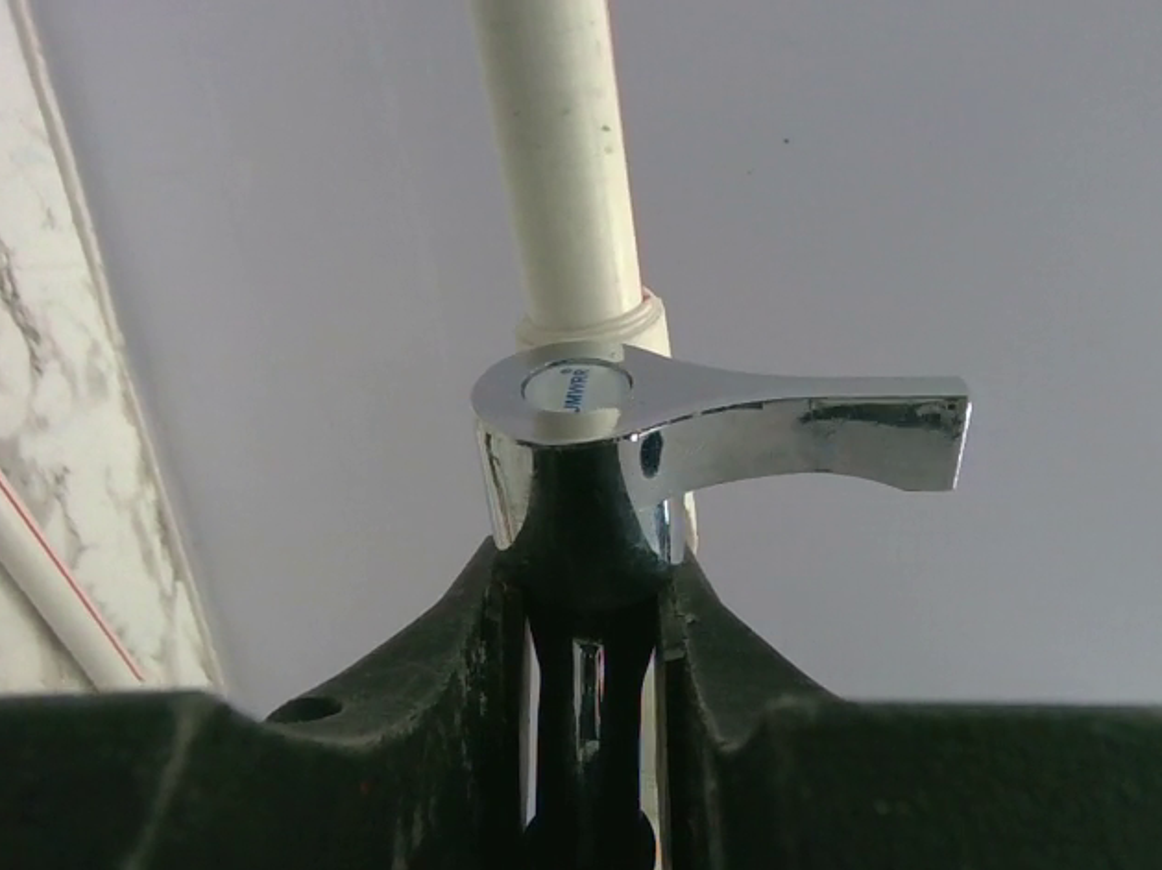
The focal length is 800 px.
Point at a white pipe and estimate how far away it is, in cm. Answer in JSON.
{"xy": [545, 41], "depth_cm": 13.4}
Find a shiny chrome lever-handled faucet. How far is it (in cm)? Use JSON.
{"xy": [616, 425], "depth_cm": 10.0}
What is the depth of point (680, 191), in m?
0.539
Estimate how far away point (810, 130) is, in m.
0.522
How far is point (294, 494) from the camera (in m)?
0.621
